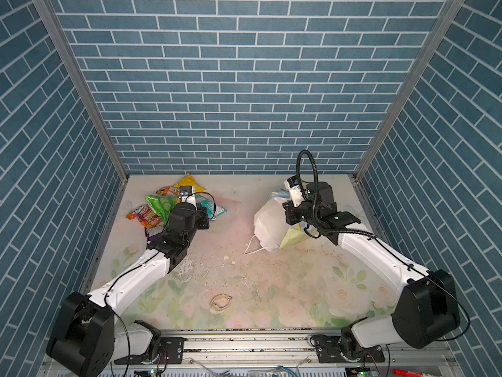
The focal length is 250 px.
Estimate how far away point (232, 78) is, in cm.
90.9
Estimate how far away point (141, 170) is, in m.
1.276
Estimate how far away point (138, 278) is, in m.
0.505
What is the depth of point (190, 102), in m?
0.989
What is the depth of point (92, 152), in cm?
101.5
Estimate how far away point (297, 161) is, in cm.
69.2
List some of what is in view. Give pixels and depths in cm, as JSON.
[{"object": "beige rubber band", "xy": [213, 305], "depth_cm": 82.6}, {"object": "aluminium base rail", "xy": [205, 347], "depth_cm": 76.8}]
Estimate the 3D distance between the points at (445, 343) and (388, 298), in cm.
18.3
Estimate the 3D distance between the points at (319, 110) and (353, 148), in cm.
28.5
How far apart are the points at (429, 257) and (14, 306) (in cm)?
124.6
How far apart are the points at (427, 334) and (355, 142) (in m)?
0.885
